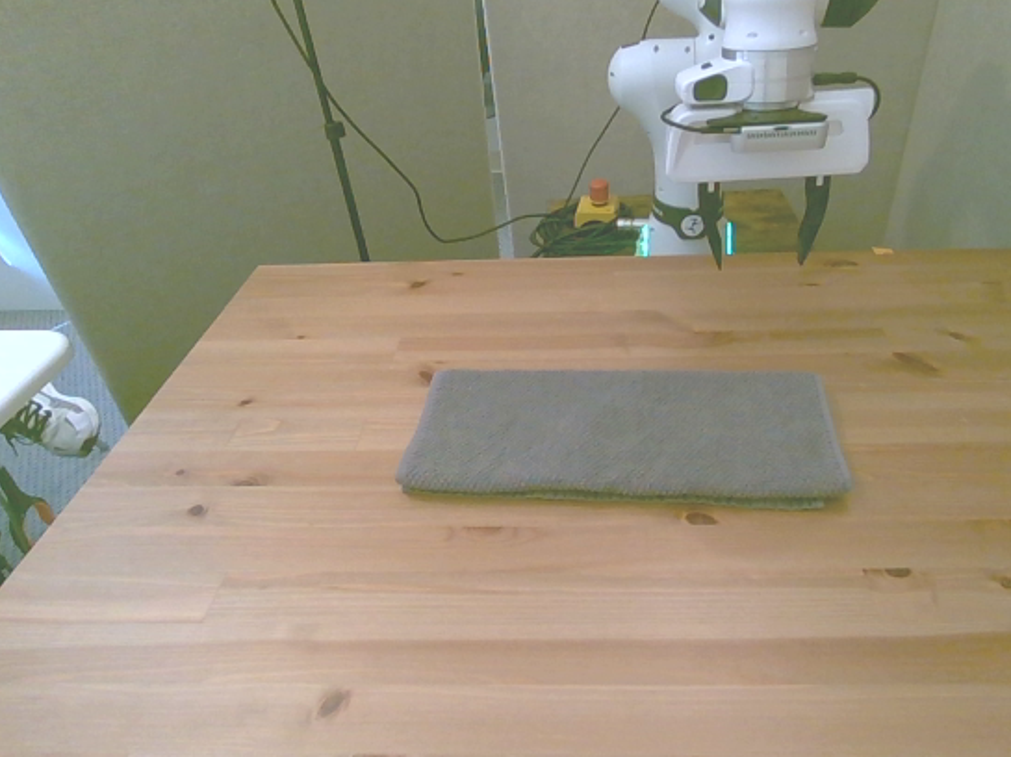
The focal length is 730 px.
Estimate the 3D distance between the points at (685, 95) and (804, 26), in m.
0.12
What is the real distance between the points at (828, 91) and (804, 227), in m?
0.13
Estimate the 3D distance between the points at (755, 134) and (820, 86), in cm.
7.4
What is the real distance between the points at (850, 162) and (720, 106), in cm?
14.2
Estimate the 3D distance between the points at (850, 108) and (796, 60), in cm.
8.0
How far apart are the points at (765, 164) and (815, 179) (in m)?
0.06
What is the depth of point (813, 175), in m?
0.73
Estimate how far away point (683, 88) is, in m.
0.68
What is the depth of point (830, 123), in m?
0.70
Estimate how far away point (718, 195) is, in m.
0.74
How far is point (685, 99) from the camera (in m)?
0.68
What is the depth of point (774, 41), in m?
0.64
